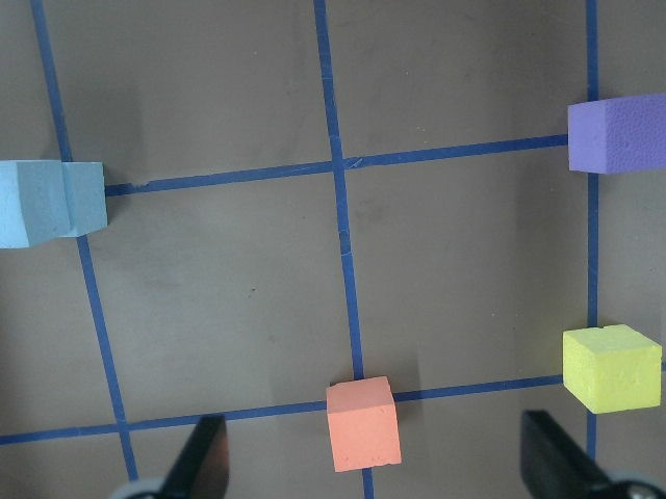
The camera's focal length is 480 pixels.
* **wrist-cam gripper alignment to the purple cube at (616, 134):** Right by 21.2 centimetres; up by 12.4 centimetres.
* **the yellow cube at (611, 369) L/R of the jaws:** Right.
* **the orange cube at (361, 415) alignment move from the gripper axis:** Right by 1.1 centimetres; down by 12.0 centimetres.
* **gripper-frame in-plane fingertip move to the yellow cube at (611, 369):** Right by 23.3 centimetres; down by 7.9 centimetres.
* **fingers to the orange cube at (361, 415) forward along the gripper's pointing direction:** 26.2 centimetres.
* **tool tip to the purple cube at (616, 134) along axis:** 24.0 centimetres.
